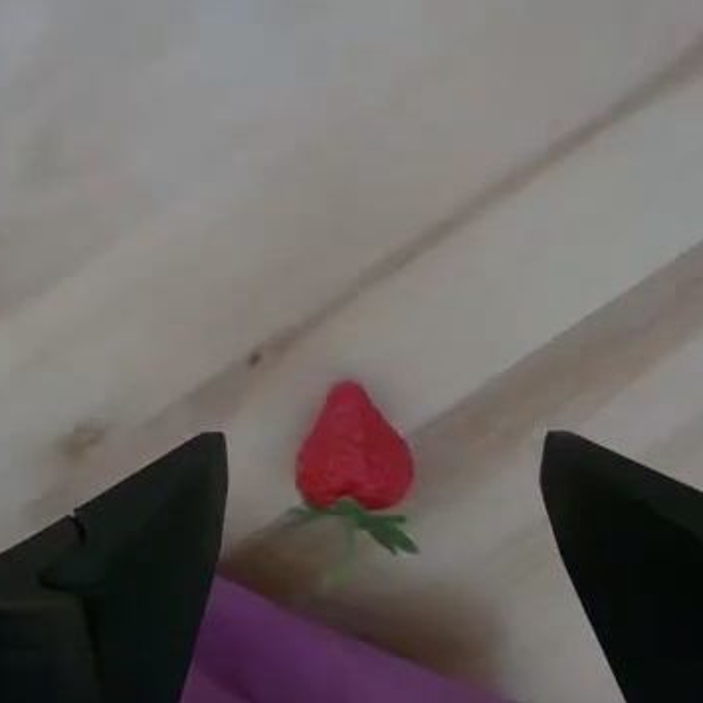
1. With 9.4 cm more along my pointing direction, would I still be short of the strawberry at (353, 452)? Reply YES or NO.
NO
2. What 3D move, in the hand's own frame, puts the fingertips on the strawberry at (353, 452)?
0.5 cm to the left, then 2.4 cm down, then 4.9 cm forward
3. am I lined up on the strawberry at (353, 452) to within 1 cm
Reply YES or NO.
NO
